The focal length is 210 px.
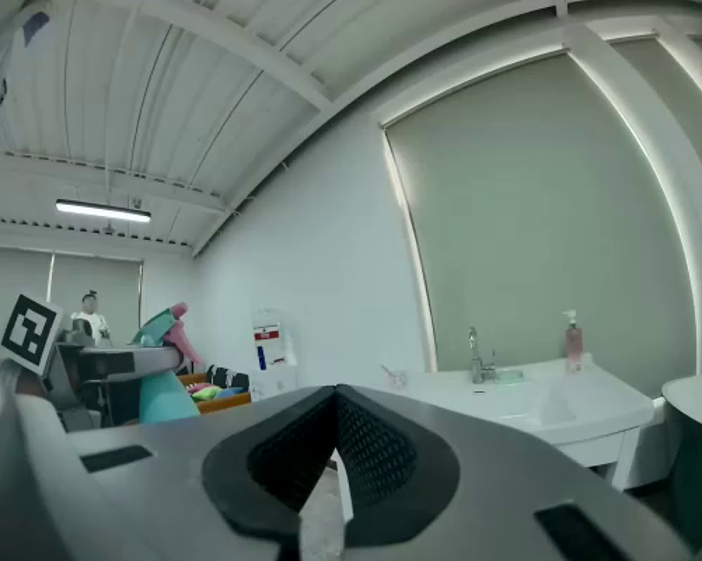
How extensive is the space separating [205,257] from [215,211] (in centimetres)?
148.6

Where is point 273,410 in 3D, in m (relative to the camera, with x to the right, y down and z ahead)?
(-0.031, 0.053, 0.075)

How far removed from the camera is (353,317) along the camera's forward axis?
129.9 cm

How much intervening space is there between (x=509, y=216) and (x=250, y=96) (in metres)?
1.983

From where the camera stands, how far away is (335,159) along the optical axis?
151.8cm

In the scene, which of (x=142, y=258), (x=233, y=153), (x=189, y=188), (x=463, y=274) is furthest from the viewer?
(x=142, y=258)

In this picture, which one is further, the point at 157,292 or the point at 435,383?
the point at 157,292

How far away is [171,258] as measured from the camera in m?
3.346

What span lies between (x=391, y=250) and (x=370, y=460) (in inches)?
45.70

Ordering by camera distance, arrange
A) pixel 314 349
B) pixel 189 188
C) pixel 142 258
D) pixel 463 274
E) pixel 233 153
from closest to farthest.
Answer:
pixel 463 274 < pixel 314 349 < pixel 233 153 < pixel 189 188 < pixel 142 258

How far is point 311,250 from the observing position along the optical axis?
5.193ft

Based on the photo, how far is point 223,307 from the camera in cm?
263.8

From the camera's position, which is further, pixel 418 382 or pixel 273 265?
pixel 273 265

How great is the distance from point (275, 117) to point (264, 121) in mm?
113

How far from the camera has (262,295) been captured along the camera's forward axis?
1.977m

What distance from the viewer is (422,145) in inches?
48.81

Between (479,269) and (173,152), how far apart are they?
9.126 ft

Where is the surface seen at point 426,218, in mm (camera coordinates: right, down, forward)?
(455, -373, 1213)

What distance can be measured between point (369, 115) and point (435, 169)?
0.675m

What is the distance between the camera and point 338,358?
4.408 ft

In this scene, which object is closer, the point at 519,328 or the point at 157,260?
the point at 519,328

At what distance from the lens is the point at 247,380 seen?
2.072 meters

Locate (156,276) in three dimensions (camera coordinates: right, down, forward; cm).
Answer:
(-362.1, -7.0, 305.5)
